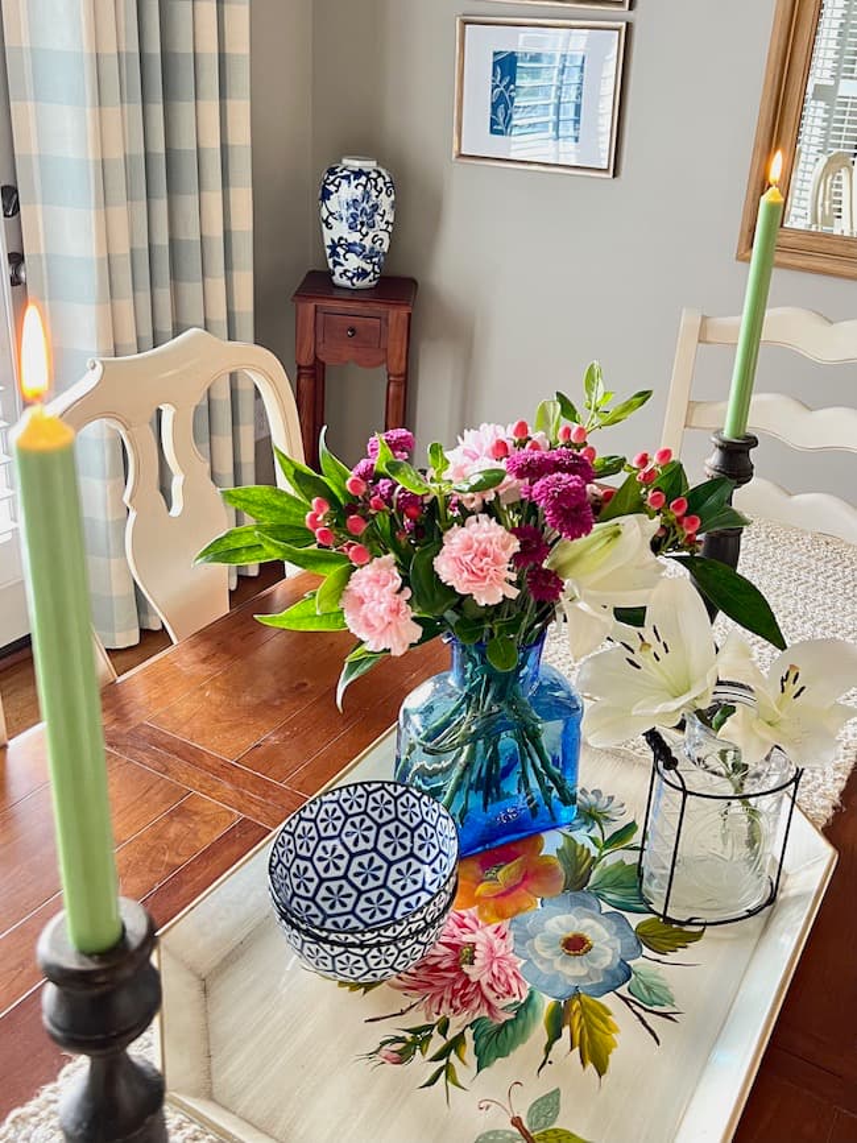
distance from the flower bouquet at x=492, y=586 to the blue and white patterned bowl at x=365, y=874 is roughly 223 millimeters
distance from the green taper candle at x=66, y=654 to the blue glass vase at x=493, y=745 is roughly 473 millimeters
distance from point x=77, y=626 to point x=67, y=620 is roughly 6 millimeters
